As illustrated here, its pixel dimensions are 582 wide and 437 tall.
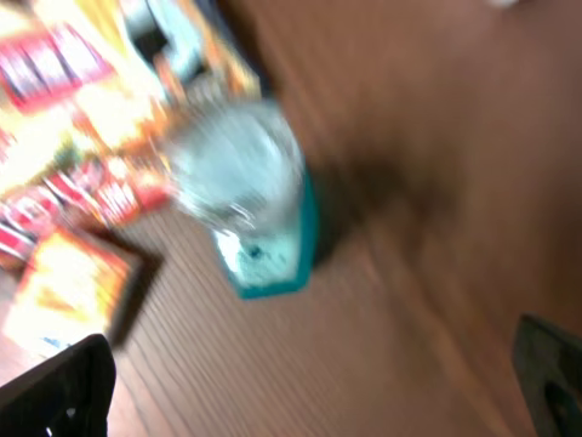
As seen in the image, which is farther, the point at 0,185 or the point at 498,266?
the point at 498,266

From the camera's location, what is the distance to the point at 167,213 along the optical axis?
0.267m

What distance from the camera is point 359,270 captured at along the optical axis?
0.262m

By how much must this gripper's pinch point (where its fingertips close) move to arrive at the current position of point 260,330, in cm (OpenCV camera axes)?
(-2.3, 3.9, 16.4)

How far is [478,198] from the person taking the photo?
0.264 metres

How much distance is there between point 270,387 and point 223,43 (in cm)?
21.8

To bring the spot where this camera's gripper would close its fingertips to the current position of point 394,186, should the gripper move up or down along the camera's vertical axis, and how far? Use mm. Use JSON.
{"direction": "up", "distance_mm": 56}

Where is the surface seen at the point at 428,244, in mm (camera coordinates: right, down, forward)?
(93, 18, 262)

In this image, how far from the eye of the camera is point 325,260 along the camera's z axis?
0.263m

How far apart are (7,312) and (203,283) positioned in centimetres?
13.0

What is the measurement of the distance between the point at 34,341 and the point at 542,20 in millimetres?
399

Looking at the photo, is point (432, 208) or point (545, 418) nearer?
point (545, 418)

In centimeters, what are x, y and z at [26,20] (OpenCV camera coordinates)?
(-14.1, -10.6, 21.1)

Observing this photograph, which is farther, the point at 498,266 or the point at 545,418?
the point at 498,266

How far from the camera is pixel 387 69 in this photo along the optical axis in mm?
274

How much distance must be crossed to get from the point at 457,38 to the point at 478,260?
0.158 m

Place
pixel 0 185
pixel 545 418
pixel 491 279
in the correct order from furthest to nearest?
pixel 491 279 → pixel 0 185 → pixel 545 418

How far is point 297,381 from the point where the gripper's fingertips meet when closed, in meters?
0.176

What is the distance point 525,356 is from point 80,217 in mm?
250

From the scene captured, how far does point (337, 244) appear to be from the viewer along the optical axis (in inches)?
10.37

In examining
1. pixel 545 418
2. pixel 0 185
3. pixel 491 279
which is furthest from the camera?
pixel 491 279

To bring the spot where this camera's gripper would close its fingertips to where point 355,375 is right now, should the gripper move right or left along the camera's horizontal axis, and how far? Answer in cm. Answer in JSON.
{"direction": "right", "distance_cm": 4.0}

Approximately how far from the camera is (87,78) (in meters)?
0.229

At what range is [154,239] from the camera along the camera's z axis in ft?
0.871

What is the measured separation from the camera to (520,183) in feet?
0.869

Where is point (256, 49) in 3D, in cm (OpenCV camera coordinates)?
(-2.4, -11.9, 27.6)

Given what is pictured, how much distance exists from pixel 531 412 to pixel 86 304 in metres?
0.229
